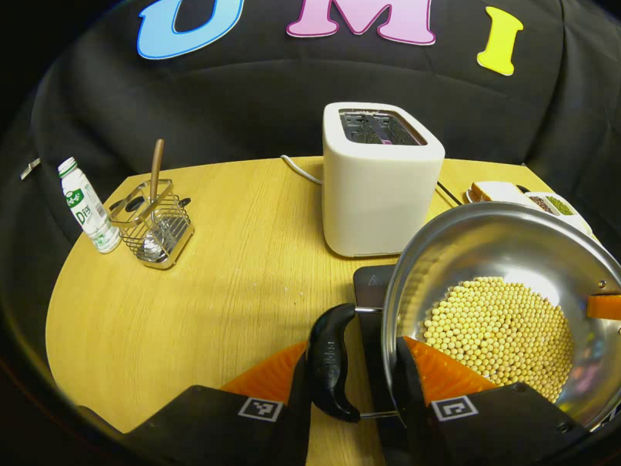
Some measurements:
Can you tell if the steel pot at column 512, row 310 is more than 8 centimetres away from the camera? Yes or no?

yes

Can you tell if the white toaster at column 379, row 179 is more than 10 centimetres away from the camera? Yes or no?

yes

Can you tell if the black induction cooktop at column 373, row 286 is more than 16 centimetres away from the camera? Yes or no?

yes

